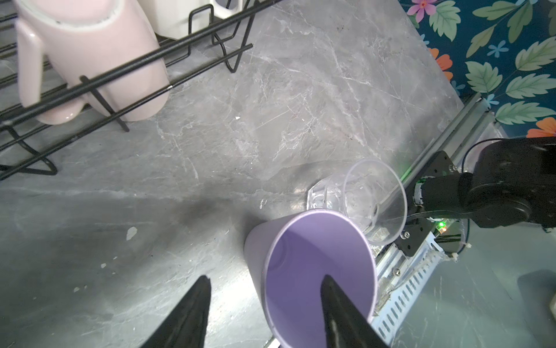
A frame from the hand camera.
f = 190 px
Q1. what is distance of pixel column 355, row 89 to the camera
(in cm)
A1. 33.9 cm

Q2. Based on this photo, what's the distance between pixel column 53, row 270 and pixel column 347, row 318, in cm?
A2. 25.9 cm

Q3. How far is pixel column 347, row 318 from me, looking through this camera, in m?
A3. 0.066 m

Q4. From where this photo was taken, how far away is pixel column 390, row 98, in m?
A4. 0.362 m

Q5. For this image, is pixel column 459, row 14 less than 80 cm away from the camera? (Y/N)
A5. Y

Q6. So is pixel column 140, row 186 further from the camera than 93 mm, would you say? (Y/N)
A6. Y

